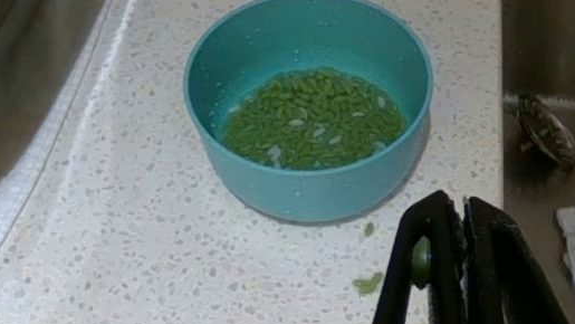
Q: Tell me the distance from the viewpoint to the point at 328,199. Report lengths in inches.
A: about 11.6in
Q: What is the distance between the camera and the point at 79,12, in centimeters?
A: about 40.8cm
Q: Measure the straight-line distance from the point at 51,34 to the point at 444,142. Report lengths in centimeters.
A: about 20.8cm
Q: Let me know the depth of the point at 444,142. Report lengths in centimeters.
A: about 34.4cm
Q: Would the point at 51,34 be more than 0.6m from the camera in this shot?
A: no
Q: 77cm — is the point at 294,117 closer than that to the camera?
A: yes
